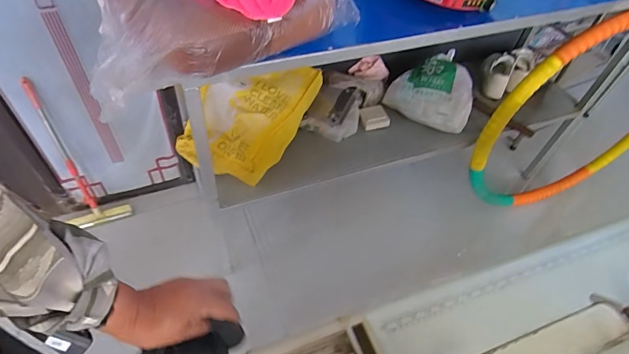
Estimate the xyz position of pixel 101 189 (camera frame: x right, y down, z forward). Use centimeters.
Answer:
(-83.2, 5.0, 154.4)

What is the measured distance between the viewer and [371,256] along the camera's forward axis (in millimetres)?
1589

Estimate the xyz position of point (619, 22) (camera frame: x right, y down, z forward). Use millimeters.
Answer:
(904, -456, 1169)

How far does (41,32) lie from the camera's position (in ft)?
3.477

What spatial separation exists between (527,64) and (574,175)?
61.6cm

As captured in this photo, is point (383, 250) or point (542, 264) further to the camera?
point (383, 250)

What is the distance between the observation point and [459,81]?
4.330ft

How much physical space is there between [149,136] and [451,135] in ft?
3.580

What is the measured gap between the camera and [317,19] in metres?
0.779

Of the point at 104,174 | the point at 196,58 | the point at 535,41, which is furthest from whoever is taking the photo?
the point at 535,41

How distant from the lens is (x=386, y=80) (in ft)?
4.709

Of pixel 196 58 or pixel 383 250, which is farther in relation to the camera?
pixel 383 250

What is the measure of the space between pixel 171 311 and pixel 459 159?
1.827 metres

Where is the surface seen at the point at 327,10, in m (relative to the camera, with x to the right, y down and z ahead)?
(0.027, -0.333, 0.792)

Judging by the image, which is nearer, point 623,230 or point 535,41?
point 623,230

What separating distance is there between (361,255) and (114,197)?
3.359 feet

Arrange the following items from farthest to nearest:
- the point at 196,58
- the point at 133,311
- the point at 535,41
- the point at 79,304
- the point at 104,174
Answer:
the point at 535,41
the point at 104,174
the point at 196,58
the point at 133,311
the point at 79,304

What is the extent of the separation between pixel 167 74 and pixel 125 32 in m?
0.094

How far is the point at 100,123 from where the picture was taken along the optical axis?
1.321m

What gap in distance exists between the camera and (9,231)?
31.2 centimetres

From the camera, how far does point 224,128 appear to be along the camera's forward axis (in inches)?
45.19

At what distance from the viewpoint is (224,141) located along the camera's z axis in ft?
3.818

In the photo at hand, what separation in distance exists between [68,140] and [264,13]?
0.975m
